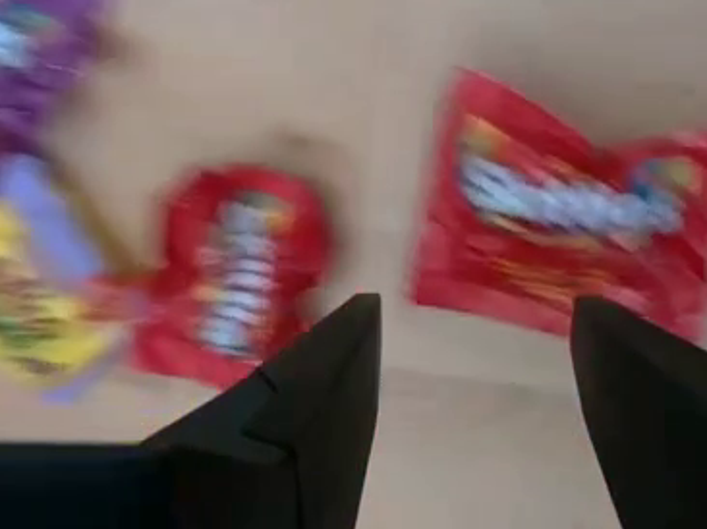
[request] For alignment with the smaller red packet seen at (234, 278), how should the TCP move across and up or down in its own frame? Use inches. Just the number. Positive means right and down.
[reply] -2.7, 1.4
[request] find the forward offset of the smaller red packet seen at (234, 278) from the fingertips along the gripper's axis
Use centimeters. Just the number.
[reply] 7.9
